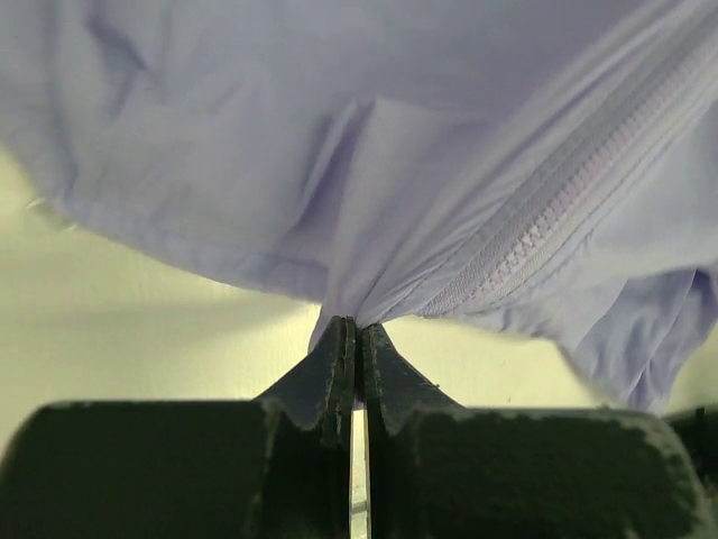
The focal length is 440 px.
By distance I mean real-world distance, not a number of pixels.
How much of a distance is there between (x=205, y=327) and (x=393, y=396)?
7.77 inches

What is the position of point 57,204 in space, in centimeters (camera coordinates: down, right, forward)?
(-3.5, -15.2, 22.0)

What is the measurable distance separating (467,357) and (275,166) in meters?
0.192

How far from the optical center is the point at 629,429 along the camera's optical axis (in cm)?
3.3

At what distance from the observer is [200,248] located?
246mm

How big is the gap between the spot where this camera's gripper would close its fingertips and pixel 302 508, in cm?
10.1

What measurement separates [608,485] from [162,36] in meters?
0.256

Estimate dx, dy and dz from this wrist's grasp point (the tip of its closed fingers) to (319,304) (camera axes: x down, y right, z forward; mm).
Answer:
(1, -25, 124)

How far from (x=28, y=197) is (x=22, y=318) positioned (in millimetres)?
61

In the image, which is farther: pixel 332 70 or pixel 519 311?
pixel 519 311

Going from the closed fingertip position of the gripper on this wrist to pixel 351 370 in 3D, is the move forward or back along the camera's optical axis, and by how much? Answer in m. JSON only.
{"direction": "back", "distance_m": 0.048}

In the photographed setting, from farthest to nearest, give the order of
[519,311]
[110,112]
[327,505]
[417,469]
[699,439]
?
[699,439] → [519,311] → [110,112] → [327,505] → [417,469]

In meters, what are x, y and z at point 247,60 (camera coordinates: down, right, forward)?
(-0.116, -0.061, 0.237)

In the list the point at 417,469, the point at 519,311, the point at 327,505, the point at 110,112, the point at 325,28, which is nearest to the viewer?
the point at 417,469

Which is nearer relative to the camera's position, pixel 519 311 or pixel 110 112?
pixel 110 112

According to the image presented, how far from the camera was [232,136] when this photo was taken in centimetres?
23.5

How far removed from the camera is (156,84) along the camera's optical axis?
218 mm

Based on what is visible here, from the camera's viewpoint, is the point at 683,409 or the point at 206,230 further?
the point at 683,409

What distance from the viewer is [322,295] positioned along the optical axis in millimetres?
265

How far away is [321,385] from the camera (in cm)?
8.7

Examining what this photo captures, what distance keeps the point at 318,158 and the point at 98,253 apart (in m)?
0.129

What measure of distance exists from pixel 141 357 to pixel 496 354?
0.797 feet

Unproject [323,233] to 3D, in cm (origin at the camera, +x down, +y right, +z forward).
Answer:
(-2.4, -2.1, 25.9)

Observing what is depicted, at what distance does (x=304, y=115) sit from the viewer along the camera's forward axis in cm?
25.0

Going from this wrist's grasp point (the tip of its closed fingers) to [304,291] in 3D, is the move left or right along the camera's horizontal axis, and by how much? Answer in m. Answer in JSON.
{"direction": "left", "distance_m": 0.033}

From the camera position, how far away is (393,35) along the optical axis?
0.864ft

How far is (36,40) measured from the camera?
203mm
